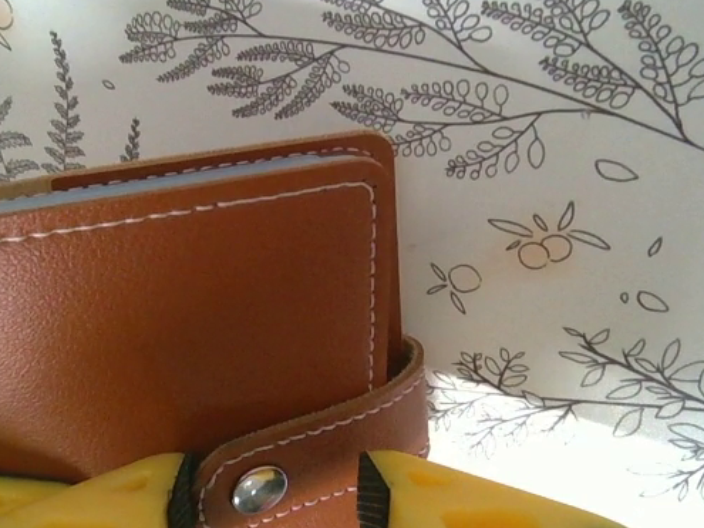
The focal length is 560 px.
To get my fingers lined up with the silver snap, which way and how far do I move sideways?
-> 0.3 cm to the left
